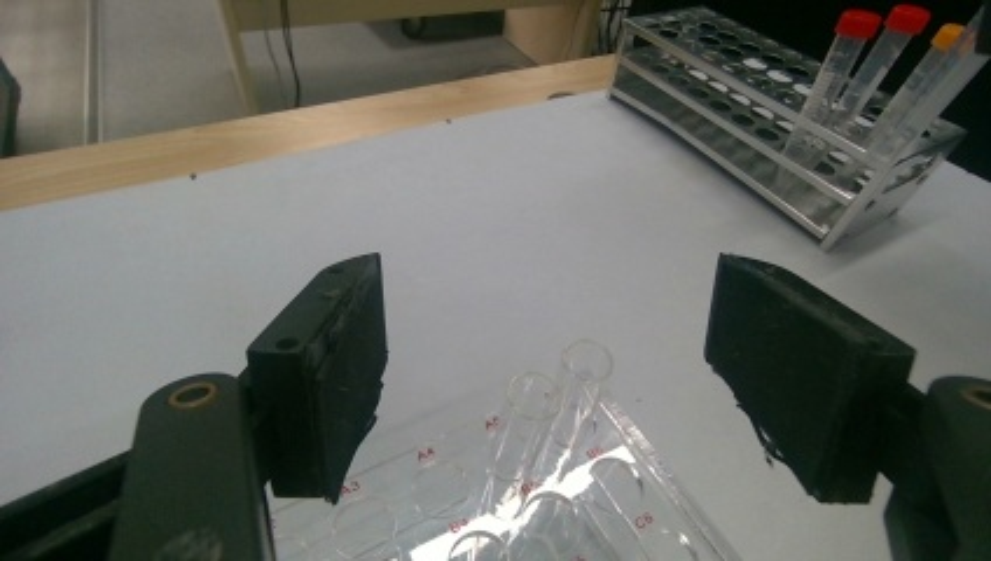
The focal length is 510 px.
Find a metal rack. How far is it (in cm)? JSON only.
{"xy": [751, 85], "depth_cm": 36.6}
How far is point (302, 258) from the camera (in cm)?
30.9
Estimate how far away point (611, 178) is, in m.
0.397
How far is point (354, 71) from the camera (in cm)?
195.1
